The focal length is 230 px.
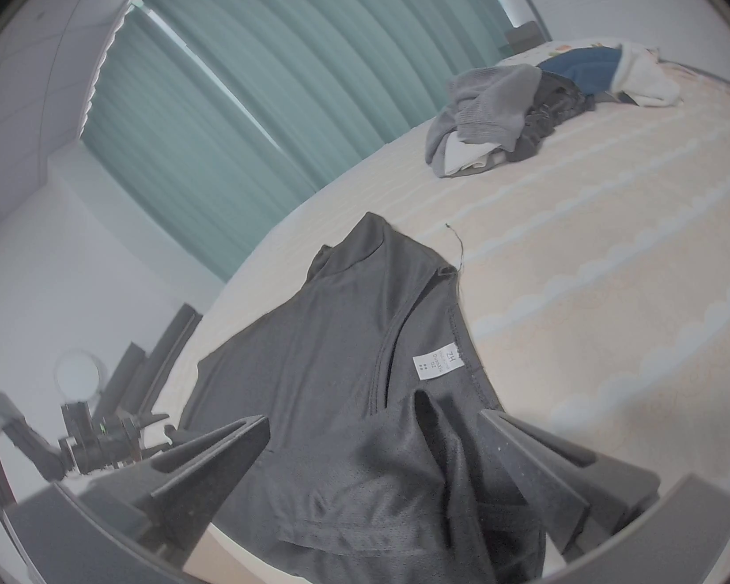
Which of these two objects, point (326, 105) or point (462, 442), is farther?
point (326, 105)

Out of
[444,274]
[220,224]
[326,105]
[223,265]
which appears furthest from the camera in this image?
[223,265]

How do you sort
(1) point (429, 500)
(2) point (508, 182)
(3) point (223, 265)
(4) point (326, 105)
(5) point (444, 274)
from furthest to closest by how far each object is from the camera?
(3) point (223, 265)
(4) point (326, 105)
(2) point (508, 182)
(5) point (444, 274)
(1) point (429, 500)

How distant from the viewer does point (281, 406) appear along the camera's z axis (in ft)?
0.701

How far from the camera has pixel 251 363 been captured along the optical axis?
1.048 ft

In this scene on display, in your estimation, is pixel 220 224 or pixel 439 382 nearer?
pixel 439 382

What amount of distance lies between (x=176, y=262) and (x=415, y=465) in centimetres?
282.5

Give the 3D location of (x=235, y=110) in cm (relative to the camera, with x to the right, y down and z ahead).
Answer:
(-89.1, -126.2, 120.4)

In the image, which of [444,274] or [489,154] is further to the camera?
[489,154]

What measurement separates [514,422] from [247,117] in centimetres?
192.4

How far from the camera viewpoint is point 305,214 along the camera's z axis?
3.221ft

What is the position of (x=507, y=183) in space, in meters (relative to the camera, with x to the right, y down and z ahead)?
(0.171, -0.133, 0.235)

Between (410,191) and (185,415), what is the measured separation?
63.9 cm

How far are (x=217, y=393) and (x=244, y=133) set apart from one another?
1.747 m

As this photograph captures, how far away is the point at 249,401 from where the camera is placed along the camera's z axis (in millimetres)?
256

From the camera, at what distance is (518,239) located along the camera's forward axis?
6.91 inches

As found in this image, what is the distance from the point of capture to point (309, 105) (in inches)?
47.27

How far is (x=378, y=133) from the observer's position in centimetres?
129.1

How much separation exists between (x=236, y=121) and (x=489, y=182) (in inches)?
70.88

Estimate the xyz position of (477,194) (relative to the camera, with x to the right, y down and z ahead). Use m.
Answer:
(0.140, -0.123, 0.257)

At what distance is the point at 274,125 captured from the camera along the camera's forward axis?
50.86 inches

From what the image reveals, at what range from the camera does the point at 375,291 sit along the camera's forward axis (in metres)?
0.243

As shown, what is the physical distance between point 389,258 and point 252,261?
97.6 centimetres
